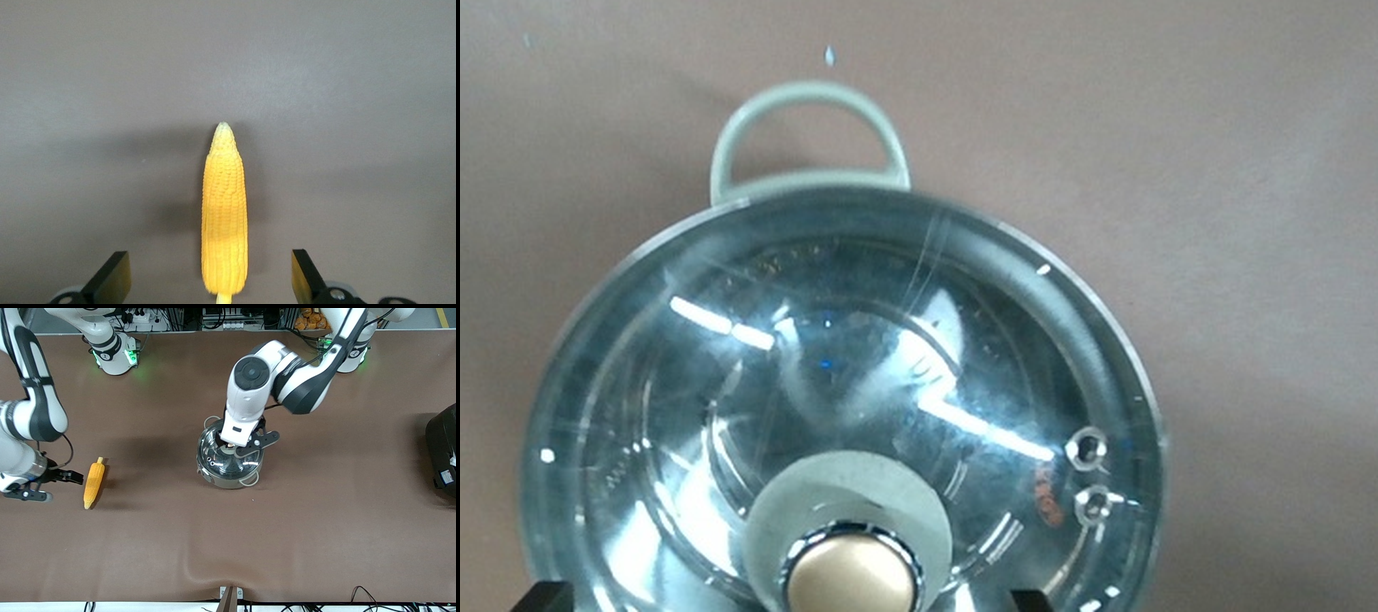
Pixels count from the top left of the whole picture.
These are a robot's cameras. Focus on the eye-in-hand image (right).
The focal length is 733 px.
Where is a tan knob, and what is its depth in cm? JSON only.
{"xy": [852, 587], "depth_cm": 21.7}
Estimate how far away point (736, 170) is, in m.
0.377
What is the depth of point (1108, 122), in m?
0.374
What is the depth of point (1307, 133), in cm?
37.6
